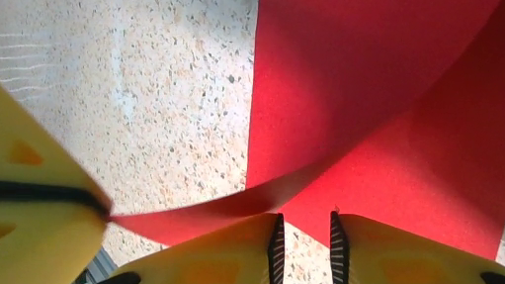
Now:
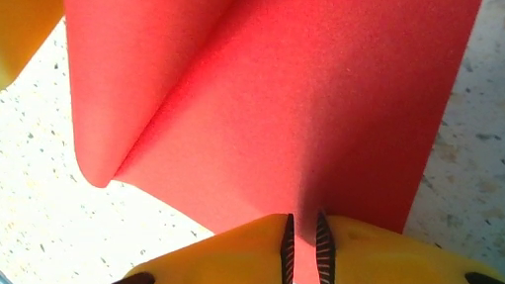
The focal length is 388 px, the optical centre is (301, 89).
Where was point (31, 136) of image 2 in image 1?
[172, 149]
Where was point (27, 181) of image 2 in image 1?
[160, 188]
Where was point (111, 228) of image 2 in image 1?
hidden
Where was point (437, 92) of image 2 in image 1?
[503, 114]
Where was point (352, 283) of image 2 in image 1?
on the gripper
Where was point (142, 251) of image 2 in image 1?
hidden
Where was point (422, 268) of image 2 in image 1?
on the gripper
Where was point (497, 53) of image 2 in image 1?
out of view
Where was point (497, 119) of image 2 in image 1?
out of view
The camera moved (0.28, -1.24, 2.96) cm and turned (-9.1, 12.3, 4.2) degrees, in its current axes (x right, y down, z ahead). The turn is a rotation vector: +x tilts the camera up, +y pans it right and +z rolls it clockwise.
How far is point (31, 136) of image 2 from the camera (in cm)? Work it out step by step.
Match in image 1: (172, 149)
Lens distortion: small
Corrected for the turn = (172, 149) rotated by (9.1, -12.3, -4.2) degrees = (77, 103)
Disparity in x = 77 − 31 = 46 px
Pixels from centre = 77 − 301 = -224 px
Depth = (focal length × move right − pixels from centre × move ahead) ÷ disparity = (388 × 0.28 − (-224) × 2.96) ÷ 46 = (108.64 − (-663.04)) ÷ 46 = 771.68 ÷ 46 = 16.8 cm
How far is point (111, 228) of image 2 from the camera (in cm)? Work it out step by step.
Match in image 1: hidden, so can't triangulate
Estimated depth ≈ 15.0 cm
